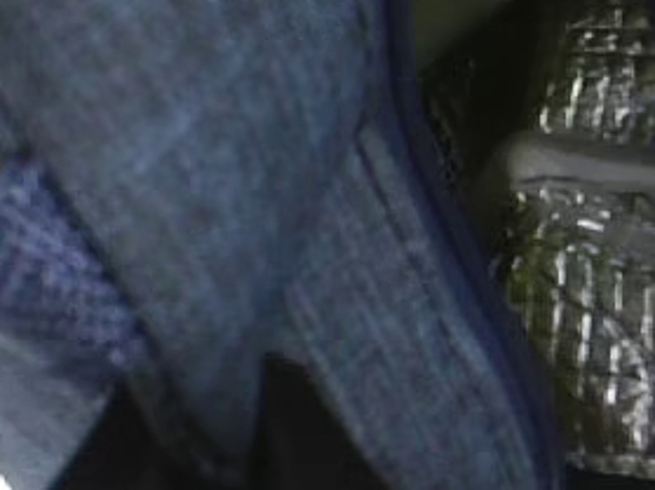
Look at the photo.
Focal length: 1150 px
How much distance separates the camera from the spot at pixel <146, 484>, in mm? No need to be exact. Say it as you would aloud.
Ninety-two millimetres
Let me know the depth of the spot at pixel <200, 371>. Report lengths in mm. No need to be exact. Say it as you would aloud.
One hundred three millimetres
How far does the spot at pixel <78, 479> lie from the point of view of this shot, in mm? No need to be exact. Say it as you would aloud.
Ninety-two millimetres
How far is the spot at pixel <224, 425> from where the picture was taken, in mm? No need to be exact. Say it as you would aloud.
One hundred three millimetres
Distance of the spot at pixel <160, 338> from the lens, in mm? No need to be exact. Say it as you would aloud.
Ninety-nine millimetres
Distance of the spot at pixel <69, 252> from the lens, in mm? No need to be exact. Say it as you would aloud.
Ninety-six millimetres
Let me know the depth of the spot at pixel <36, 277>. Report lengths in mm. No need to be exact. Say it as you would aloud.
Ninety-six millimetres
